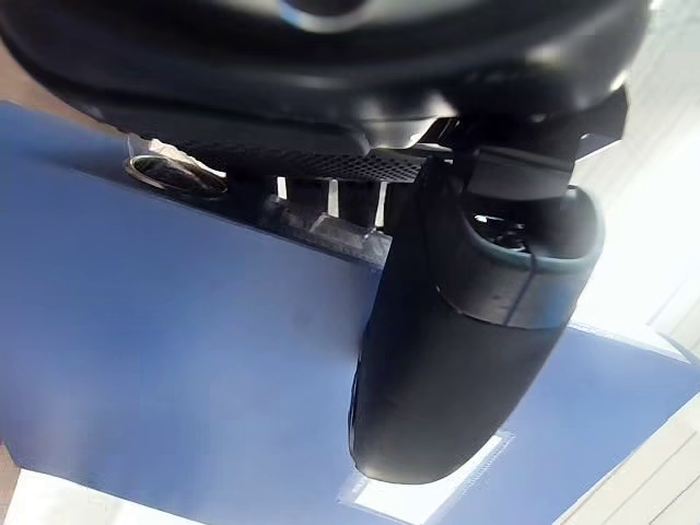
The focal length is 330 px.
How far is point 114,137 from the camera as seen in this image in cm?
10.0

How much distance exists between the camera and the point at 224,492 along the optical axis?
7.19 inches

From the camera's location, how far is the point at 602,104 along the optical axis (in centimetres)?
5.4

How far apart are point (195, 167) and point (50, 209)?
4.2cm

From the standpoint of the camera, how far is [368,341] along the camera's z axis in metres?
0.08

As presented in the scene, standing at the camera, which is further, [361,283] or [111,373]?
[111,373]

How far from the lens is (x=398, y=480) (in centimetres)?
8.9

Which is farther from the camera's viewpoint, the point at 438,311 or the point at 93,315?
the point at 93,315

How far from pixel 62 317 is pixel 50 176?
5.7 centimetres

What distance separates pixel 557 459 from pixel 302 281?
0.15m

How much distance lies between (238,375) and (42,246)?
77 millimetres

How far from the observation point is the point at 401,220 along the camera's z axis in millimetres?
66

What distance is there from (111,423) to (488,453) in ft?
0.61

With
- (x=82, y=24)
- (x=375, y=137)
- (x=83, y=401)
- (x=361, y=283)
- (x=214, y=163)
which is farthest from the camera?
(x=83, y=401)

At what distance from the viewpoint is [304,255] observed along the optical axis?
0.10 metres

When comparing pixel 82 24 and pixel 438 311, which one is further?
pixel 438 311

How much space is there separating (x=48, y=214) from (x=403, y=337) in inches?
4.41

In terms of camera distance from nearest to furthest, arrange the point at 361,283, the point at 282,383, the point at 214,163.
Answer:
the point at 214,163, the point at 361,283, the point at 282,383

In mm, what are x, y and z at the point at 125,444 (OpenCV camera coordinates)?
(-127, 87, 174)

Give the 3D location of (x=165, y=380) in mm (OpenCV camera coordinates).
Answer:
(-83, 42, 138)

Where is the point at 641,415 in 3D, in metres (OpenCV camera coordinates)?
(0.120, 0.058, 0.140)

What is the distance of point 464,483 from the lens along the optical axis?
0.552 ft

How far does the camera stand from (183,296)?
0.368ft
